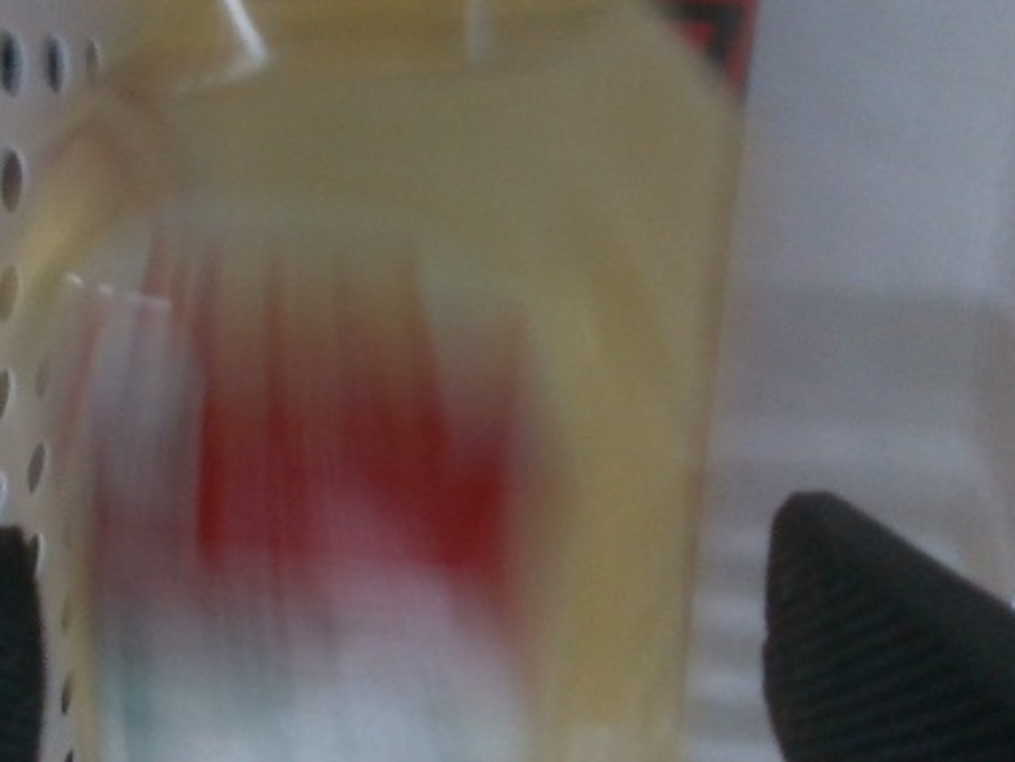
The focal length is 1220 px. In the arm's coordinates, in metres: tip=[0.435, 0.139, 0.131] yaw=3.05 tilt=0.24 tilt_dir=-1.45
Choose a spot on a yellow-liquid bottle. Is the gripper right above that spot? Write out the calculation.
Yellow-liquid bottle: at (402, 294)
Where the gripper would land: (431, 400)
Offset right in the picture ~ -0.005 m
Offset up in the picture ~ 0.019 m
Picture right, in the arm's axes = (cos(yaw), sin(yaw)) = (cos(3.05), sin(3.05)) = (-0.996, 0.091)
Picture up, in the arm's axes = (-sin(yaw), cos(yaw)) = (-0.091, -0.996)
Move = offset right * picture right + offset up * picture up = -0.005 * (-0.996, 0.091) + 0.019 * (-0.091, -0.996) = (0.003, -0.019) m
Target = tip + move = (0.435, 0.139) + (0.003, -0.019) = (0.438, 0.120) m
Distance to move = sqrt(0.003**2 + (-0.019)**2) = 0.019 m
Lined up (within 0.02 m)? 0.019 < 0.02, so yes
